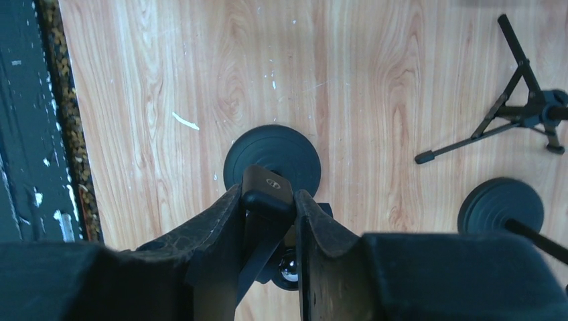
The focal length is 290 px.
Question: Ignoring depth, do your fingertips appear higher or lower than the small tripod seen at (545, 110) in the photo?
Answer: Lower.

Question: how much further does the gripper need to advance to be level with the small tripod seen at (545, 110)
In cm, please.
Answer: 13.4cm.

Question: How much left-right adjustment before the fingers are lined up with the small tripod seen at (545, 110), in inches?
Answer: Right 10.4in.

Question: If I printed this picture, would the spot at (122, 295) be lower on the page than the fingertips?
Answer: Yes.

